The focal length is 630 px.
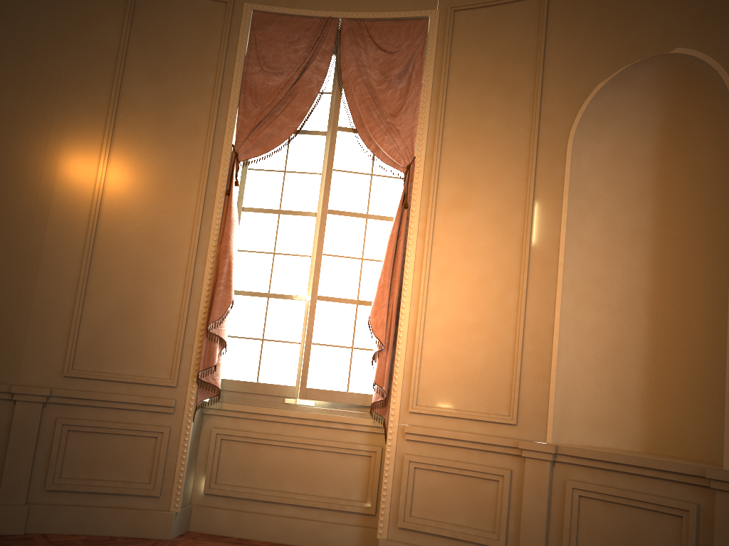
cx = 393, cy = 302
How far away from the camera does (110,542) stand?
12.7 ft

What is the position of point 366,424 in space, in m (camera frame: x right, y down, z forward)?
(-0.19, 0.83, 4.30)

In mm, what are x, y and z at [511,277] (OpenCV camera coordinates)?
(729, -152, 3907)

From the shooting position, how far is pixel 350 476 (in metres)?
4.30

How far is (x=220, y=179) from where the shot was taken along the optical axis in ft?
14.5

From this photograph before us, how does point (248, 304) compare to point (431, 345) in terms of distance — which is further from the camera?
point (248, 304)

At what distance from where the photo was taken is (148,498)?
13.4 ft

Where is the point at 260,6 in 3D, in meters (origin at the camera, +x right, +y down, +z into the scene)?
(-0.97, -2.15, 4.59)

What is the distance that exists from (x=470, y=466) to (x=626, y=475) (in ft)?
2.94

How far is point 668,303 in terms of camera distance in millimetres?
3768

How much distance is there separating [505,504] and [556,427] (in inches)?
21.0

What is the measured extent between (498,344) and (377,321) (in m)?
0.79

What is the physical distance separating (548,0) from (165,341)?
3.38 m

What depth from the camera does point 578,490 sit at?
11.3 ft

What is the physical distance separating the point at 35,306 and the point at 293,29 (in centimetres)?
260

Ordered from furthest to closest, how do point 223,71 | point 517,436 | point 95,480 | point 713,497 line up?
point 223,71, point 95,480, point 517,436, point 713,497

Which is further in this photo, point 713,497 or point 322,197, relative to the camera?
point 322,197

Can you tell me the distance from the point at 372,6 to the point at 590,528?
12.3 ft

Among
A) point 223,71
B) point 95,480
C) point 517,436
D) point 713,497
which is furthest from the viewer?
point 223,71

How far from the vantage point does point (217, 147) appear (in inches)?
175

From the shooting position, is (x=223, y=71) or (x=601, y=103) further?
(x=223, y=71)

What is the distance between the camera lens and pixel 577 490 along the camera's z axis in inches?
136

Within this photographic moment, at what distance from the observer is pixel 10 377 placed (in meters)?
3.93
